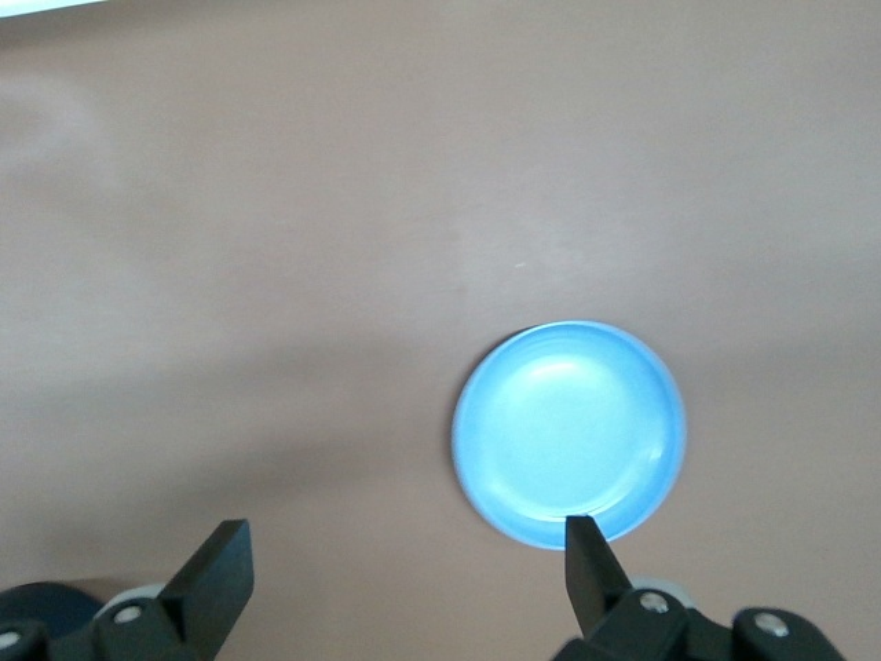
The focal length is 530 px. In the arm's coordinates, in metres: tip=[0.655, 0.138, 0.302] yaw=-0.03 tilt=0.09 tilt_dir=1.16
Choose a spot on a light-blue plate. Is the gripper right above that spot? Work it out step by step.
Light-blue plate: at (570, 434)
Spot straight below the gripper: (416, 390)
Error right in the picture: about 0.134 m
Error up in the picture: about -0.042 m
Picture right, in the arm's axes = (cos(yaw), sin(yaw)) = (cos(-0.03), sin(-0.03)) = (1.000, -0.030)
Picture up, in the arm's axes = (-sin(yaw), cos(yaw)) = (0.030, 1.000)
Move = error right * picture right + error up * picture up = 0.134 * (1.000, -0.030) + (-0.042) * (0.030, 1.000) = (0.133, -0.046) m
New position = tip + move = (0.655, 0.138) + (0.133, -0.046) = (0.788, 0.092) m
Length of the move = sqrt(0.133^2 + (-0.046)^2) = 0.141 m
Lined up (within 0.02 m)? 0.141 >= 0.02, so no
